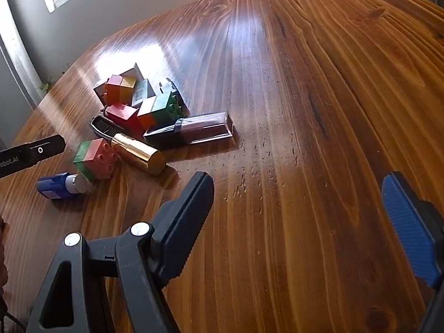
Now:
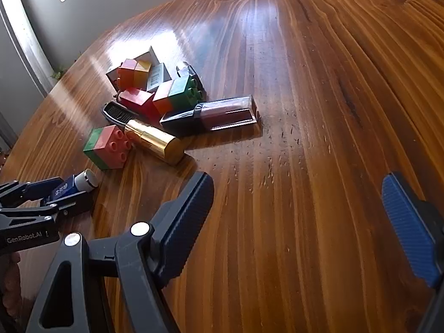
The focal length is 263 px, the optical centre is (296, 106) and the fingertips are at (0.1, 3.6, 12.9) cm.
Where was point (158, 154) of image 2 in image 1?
[142, 166]
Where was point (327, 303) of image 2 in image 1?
[293, 300]
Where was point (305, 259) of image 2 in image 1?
[273, 260]
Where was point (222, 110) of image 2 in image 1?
[200, 125]
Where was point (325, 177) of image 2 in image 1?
[292, 186]
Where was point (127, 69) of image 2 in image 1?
[113, 84]
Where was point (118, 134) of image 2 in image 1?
[106, 147]
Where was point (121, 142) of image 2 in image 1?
[108, 154]
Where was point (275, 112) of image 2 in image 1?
[249, 126]
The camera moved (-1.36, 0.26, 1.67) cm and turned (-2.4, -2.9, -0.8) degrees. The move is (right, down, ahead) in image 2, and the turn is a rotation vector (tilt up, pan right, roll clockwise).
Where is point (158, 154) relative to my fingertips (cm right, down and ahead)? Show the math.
Same point in image 1: (142, 166)
Lens distortion: too large to triangulate
Depth ≈ 20.3 cm
Right of the camera ≈ -12.0 cm
Down from the camera ≈ 4.2 cm
From the fingertips = (right, down, depth) - fingertips = (-12.0, 4.2, 20.3) - (0.1, 3.6, 12.9) = (-12.1, 0.6, 7.4) cm
Between the fingers? no
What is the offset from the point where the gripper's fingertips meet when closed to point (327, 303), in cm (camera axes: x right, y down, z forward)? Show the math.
Same point in image 1: (293, 300)
Lens distortion: too large to triangulate
Depth ≈ 11.0 cm
Right of the camera ≈ 1.7 cm
Down from the camera ≈ 10.5 cm
From the fingertips = (right, down, depth) - fingertips = (1.7, 10.5, 11.0) - (0.1, 3.6, 12.9) = (1.6, 6.9, -1.9) cm
Between the fingers? no
